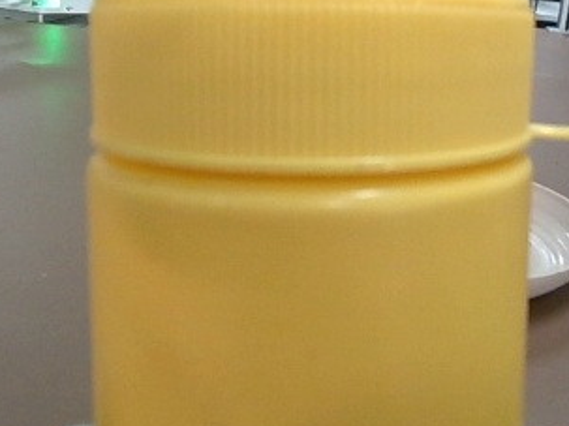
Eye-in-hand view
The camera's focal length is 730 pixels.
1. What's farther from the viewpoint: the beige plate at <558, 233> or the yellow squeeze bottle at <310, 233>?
beige plate
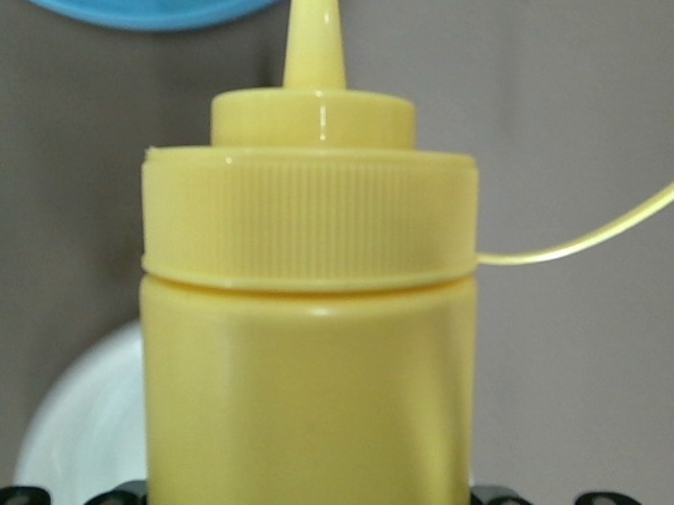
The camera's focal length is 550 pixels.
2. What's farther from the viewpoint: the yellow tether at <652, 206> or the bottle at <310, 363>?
yellow tether
